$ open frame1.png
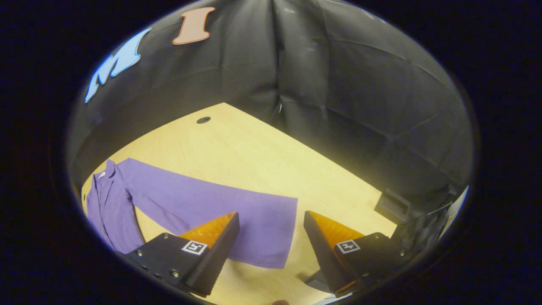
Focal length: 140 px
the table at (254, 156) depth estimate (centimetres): 26.4
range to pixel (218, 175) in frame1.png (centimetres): 22.8
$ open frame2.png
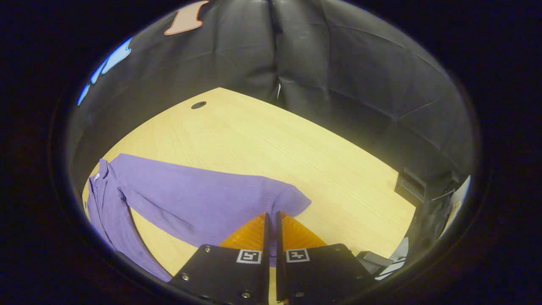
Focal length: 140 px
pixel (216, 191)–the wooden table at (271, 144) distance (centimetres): 11.5
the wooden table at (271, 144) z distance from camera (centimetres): 21.5
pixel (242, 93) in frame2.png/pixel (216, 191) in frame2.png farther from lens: pixel (242, 93) in frame2.png
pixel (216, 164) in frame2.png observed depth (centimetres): 18.9
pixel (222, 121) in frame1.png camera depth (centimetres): 39.5
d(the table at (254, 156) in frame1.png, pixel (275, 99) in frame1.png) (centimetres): 47.0
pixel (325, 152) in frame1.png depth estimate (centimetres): 61.4
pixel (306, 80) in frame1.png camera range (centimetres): 45.9
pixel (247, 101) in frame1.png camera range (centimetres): 57.9
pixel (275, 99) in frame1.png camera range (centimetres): 60.9
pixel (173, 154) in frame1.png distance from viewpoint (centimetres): 27.6
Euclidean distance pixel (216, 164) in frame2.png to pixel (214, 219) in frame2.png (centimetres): 9.0
